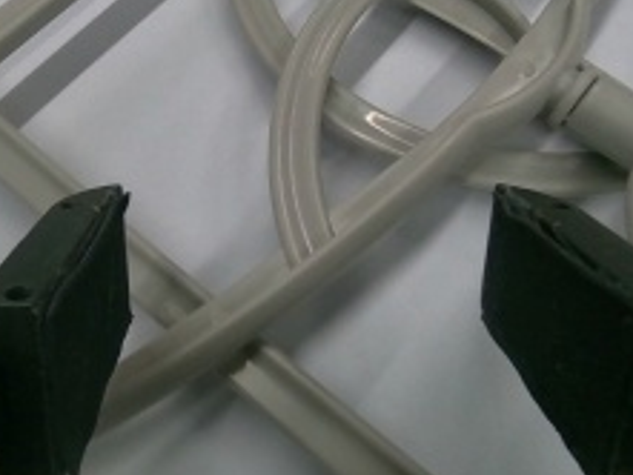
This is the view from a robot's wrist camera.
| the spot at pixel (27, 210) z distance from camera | 0.13 metres. |
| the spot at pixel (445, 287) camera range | 0.13 metres. |
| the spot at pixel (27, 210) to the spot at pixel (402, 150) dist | 0.08 metres. |
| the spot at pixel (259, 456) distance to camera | 0.12 metres. |
